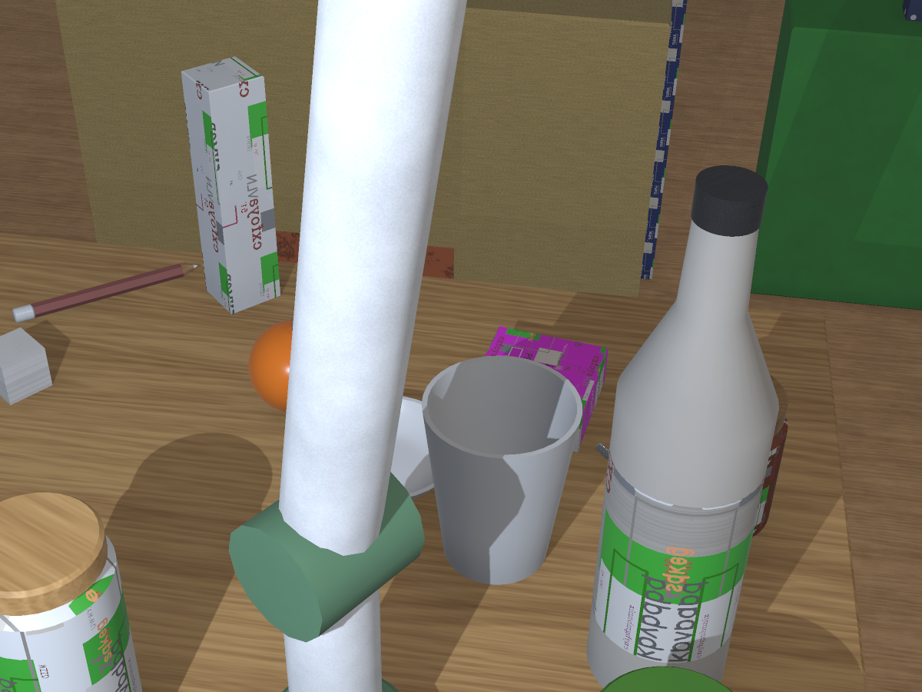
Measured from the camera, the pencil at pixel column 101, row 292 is 0.998 metres away.
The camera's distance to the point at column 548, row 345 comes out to 0.921 metres.
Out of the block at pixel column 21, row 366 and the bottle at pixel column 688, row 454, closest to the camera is the bottle.
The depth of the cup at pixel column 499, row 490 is 0.723 metres.
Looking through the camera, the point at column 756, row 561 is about 0.801 metres away.
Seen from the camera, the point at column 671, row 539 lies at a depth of 0.636 metres.
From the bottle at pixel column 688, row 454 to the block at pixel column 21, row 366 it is 0.494 metres.
